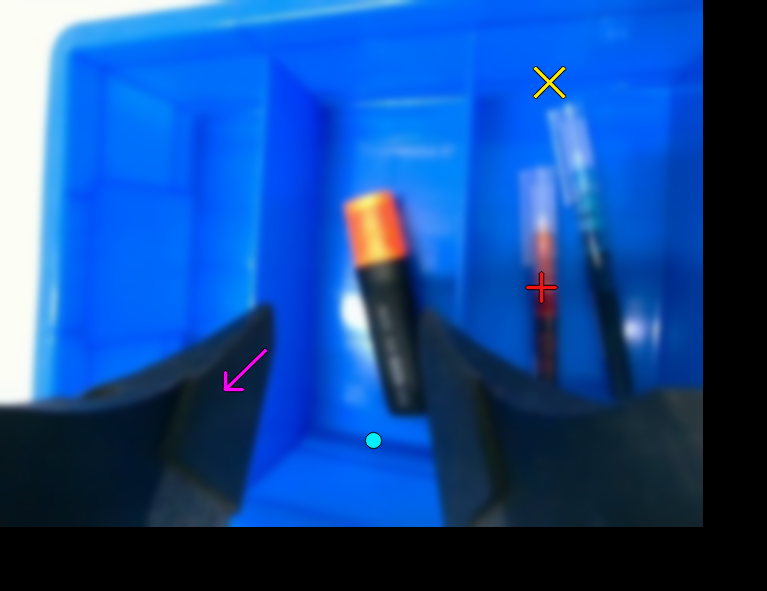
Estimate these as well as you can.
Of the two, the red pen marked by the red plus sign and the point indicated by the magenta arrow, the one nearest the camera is the point indicated by the magenta arrow.
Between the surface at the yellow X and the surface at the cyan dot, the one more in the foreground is the surface at the yellow X.
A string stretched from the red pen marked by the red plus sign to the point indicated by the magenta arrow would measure 14.3 centimeters.
